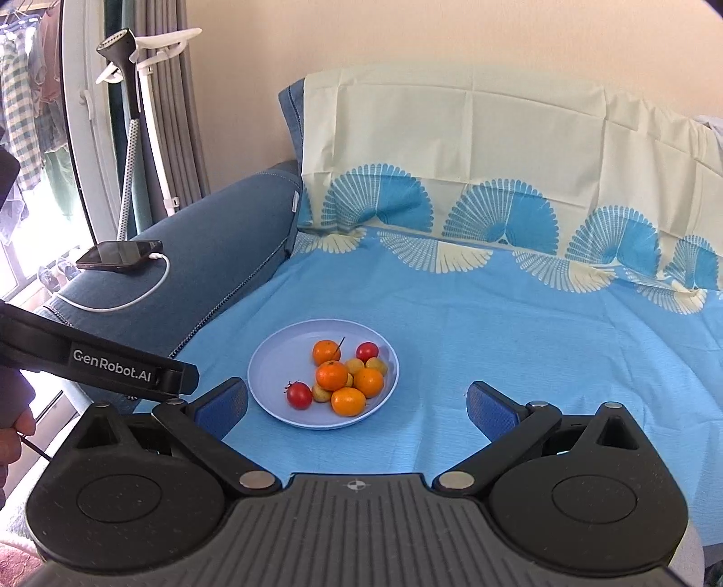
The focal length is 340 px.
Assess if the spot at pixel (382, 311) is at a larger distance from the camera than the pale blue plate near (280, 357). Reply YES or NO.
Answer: YES
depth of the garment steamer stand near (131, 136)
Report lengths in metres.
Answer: 0.658 metres
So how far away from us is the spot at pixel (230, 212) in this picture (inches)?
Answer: 23.7 inches
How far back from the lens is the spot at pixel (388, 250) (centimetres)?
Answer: 72.0 centimetres
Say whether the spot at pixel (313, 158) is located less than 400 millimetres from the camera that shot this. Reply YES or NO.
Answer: NO
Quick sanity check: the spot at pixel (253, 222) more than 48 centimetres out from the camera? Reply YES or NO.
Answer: YES
